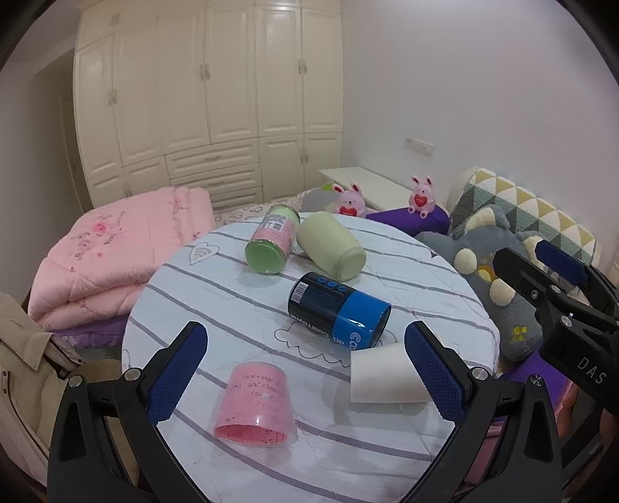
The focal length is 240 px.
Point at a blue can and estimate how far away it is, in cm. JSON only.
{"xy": [353, 318], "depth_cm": 23.3}
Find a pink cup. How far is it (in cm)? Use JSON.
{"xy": [254, 416], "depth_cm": 14.4}
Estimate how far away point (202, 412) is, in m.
0.187
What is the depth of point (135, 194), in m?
1.590
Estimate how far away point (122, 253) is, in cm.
70.8
